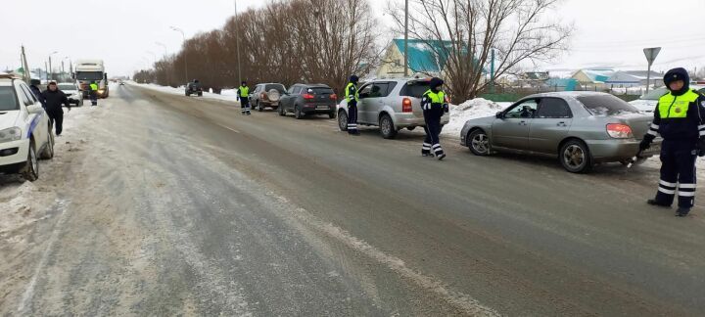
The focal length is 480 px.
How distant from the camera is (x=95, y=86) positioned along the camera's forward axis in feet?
95.2

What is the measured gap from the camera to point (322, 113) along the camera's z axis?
20453 mm

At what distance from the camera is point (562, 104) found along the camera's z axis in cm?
835

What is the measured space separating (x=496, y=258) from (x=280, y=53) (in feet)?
126

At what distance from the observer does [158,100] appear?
38000 millimetres

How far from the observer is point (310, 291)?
11.7 feet

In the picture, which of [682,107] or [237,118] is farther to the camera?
[237,118]

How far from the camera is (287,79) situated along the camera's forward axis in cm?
4009

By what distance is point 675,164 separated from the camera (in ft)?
18.5

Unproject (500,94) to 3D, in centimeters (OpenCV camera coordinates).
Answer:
(720, -311, 2320)

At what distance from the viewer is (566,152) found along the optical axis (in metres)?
8.11

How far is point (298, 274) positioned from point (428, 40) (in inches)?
718

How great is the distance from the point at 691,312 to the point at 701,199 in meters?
3.82

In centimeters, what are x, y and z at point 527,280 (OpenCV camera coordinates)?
(136, 95, 371)

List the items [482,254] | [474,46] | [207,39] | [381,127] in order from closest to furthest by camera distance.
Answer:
1. [482,254]
2. [381,127]
3. [474,46]
4. [207,39]

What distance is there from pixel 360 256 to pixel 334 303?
885 millimetres

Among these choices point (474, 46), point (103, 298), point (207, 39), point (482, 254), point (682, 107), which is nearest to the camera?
point (103, 298)

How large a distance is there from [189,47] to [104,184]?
249 feet

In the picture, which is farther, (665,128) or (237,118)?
(237,118)

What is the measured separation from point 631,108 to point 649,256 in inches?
192

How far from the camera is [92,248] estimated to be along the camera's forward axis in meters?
4.49

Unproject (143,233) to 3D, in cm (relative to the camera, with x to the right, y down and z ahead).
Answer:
(-213, 76, 488)
